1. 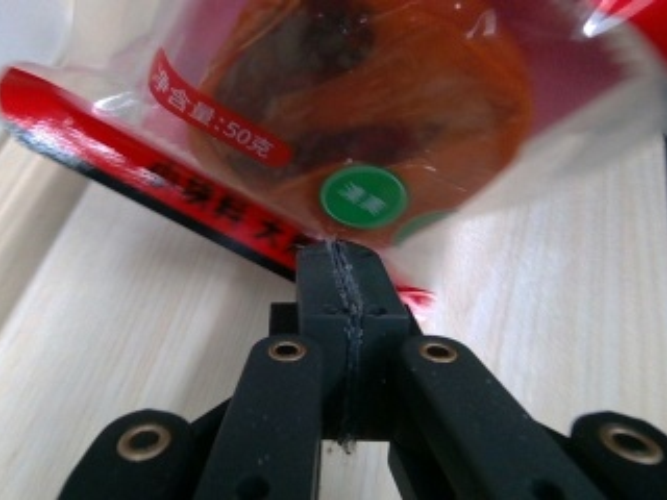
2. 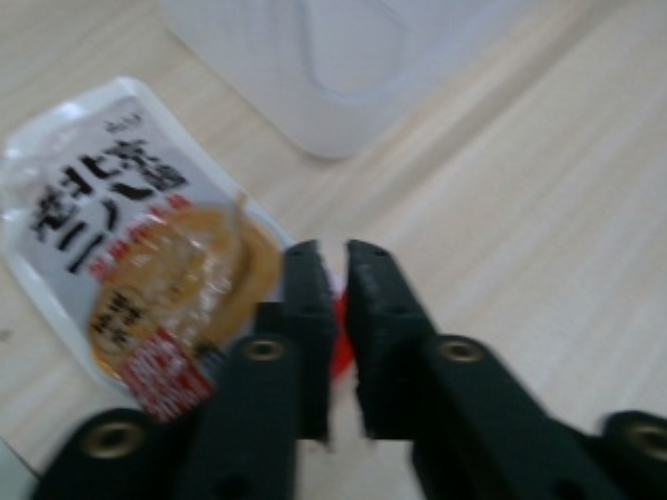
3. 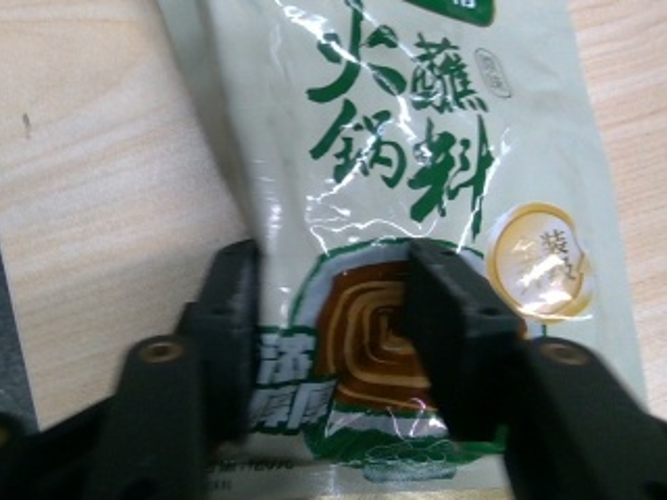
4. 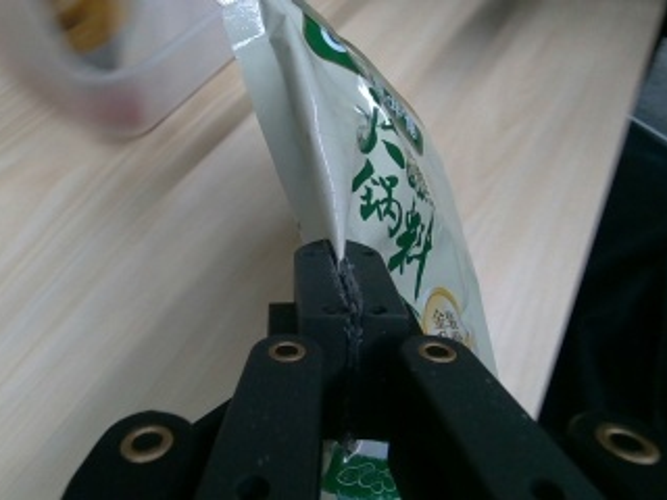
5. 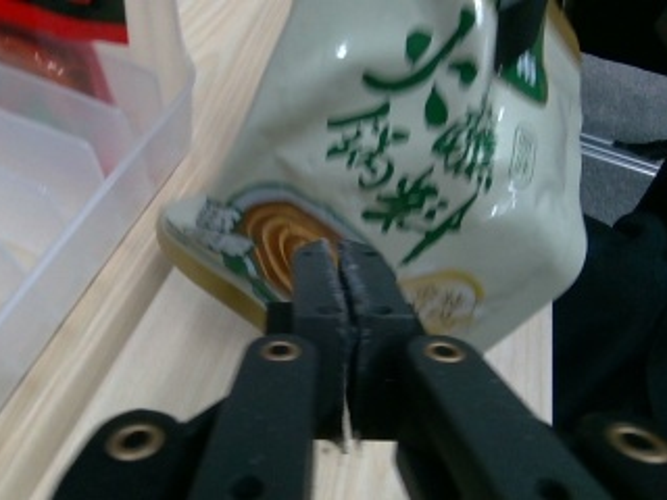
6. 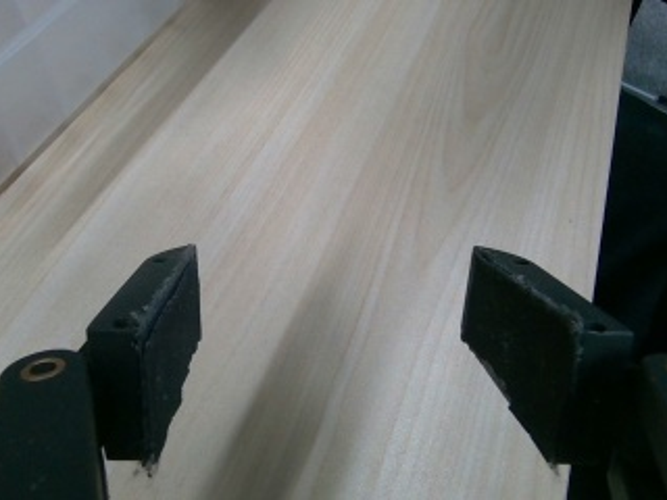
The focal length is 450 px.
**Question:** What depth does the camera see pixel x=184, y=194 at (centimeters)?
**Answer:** 17.1

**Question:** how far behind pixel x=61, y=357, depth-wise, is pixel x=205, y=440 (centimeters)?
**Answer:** 7.5

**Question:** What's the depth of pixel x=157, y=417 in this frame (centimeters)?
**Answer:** 6.7

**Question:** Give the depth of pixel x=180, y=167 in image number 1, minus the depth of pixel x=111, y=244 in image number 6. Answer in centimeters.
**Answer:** -5.6

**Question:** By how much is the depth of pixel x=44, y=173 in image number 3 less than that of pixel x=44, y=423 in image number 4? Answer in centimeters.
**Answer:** 4.7

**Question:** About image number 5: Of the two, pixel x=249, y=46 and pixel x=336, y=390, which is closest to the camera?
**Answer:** pixel x=336, y=390

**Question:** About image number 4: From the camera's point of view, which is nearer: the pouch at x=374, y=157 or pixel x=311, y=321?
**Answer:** pixel x=311, y=321

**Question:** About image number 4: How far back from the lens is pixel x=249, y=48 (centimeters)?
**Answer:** 11.0

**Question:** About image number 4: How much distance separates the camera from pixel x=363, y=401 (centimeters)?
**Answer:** 8.2

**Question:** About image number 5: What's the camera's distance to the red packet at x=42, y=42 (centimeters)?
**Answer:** 18.5

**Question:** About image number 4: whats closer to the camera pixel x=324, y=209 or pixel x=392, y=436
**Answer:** pixel x=392, y=436

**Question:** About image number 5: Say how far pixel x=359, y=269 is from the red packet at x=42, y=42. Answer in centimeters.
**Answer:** 18.4

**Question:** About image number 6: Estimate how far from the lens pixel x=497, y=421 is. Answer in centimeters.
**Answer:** 15.9

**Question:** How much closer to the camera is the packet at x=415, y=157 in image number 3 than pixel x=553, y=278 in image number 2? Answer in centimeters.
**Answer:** 9.4

